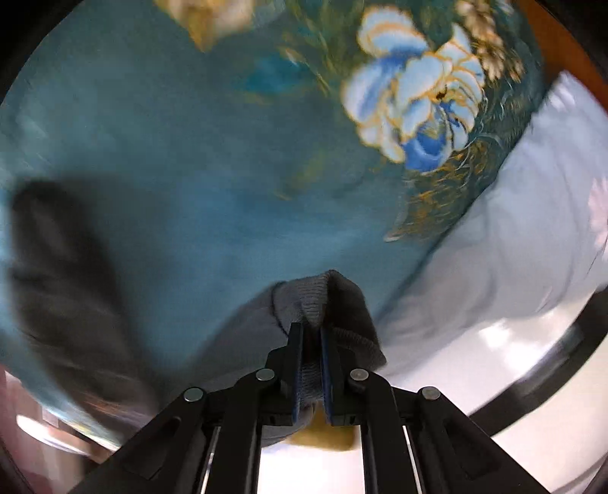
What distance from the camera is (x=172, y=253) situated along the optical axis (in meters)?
0.19

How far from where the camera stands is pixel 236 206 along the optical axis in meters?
0.19

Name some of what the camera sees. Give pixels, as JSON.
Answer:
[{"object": "ribbed grey cuff", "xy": [323, 300]}]

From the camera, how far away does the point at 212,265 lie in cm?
21.3

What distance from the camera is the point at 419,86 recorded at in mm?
179

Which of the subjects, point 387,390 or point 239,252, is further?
point 239,252

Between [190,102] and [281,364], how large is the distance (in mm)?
174

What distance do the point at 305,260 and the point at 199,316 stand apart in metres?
0.13

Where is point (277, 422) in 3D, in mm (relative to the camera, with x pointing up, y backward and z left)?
(-50, -61, 9)

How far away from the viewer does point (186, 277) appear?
20.8cm

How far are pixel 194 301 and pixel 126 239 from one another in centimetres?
9.9

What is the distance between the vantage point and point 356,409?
0.06 m

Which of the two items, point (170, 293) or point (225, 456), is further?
point (170, 293)

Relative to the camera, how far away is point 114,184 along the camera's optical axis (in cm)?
12.8

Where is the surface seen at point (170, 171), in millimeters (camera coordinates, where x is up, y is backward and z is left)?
(70, -147, 104)

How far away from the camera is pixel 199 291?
22.3cm

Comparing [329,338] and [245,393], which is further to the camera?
[329,338]

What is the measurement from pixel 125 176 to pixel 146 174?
18 millimetres
